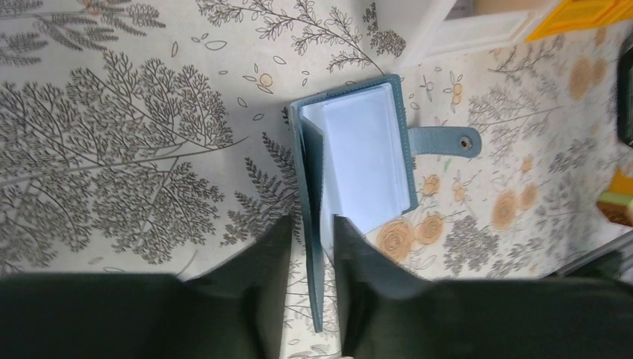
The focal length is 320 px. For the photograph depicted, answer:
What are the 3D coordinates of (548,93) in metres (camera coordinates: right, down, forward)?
(0.235, -0.092, 0.324)

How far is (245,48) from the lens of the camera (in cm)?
17.6

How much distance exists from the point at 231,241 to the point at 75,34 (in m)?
0.126

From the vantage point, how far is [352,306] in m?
0.077

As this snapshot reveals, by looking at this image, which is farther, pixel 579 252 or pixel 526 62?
pixel 579 252

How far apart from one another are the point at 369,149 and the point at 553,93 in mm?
247

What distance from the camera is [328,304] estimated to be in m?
0.239

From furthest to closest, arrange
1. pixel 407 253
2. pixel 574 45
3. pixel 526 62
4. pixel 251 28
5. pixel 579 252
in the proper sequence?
pixel 579 252 > pixel 574 45 > pixel 526 62 > pixel 407 253 > pixel 251 28

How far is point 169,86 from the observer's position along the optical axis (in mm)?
162

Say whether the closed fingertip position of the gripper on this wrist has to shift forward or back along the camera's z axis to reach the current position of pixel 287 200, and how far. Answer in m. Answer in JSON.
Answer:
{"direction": "forward", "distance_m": 0.056}

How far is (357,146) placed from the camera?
211 millimetres

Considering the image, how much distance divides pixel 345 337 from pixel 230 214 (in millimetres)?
116

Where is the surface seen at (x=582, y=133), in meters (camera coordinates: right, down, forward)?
(0.312, -0.058, 0.374)

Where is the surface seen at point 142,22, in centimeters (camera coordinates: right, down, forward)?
(-8.3, -7.6, 15.1)

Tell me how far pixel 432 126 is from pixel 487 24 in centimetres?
7.4

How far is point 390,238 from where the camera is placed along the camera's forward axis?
256 mm

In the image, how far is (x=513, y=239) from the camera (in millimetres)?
346

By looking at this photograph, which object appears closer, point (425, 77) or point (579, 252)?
point (425, 77)

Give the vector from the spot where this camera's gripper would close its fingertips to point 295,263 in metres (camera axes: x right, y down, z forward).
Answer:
(-0.013, 0.036, 0.069)

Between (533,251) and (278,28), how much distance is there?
1.222ft

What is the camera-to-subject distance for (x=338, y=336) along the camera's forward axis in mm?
249

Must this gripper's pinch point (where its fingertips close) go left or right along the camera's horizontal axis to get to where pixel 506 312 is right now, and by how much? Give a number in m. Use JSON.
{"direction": "right", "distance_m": 0.021}

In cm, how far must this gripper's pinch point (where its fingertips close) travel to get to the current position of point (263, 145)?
6.6

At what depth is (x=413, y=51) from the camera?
223 mm

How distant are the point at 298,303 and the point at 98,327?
0.682ft

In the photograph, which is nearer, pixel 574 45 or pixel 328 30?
pixel 328 30

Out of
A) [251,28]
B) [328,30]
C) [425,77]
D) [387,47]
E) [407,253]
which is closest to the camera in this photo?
[251,28]
